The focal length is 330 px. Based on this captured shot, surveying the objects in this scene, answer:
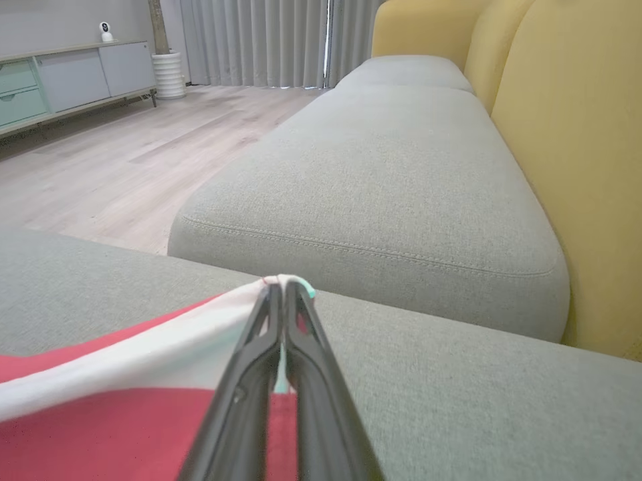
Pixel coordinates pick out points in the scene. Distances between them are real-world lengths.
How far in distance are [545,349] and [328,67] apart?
3537mm

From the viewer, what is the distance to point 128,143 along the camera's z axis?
1.908 metres

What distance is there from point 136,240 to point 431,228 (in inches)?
36.78

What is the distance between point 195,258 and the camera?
469mm

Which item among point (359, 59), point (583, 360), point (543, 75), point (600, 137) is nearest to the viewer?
point (583, 360)

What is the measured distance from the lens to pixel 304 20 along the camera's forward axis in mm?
3164

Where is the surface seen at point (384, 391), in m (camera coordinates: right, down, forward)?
(0.039, 0.093, 0.200)

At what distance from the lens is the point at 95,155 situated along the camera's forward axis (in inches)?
67.57

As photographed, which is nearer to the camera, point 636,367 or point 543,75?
point 636,367

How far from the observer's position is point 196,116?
8.078 ft

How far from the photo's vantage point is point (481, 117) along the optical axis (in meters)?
0.931

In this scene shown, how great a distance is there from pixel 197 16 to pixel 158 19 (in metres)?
0.575

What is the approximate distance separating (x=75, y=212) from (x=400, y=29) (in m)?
2.190

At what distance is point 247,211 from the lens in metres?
0.470

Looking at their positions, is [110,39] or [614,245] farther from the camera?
[110,39]

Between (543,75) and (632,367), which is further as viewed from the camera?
(543,75)

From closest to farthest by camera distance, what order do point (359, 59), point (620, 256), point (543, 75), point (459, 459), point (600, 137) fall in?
point (459, 459) < point (620, 256) < point (600, 137) < point (543, 75) < point (359, 59)

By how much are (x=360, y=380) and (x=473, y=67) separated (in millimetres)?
1898

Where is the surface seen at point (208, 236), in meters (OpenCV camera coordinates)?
(-0.161, -0.007, 0.461)

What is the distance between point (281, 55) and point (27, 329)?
3.659 metres

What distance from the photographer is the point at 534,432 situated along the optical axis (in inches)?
7.27

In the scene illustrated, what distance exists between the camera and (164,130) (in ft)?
7.014

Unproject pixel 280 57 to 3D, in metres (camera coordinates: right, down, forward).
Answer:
(-0.408, -1.803, 3.365)
